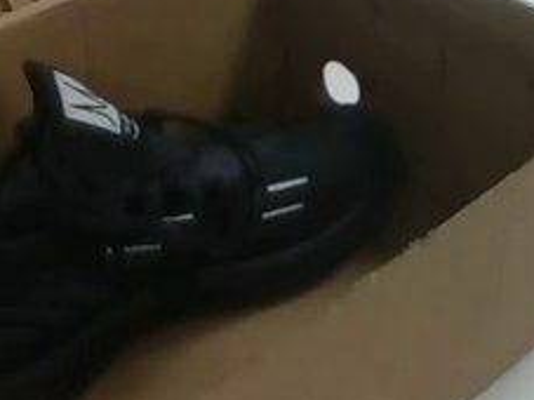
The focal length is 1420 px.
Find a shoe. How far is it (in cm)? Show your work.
Pixel: (125, 224)
Opposite edges: (47, 66), (182, 317)
Size in the image = sqrt((182 - 47)^2 + (317 - 66)^2) = 285 px
Real size ≈ 12.5 cm
Depth = focal length * real size / size in the image = 1420 * 12.5 / 285 = 62.3 cm
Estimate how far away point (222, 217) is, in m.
0.603
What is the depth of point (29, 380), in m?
0.563
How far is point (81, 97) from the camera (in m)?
0.572
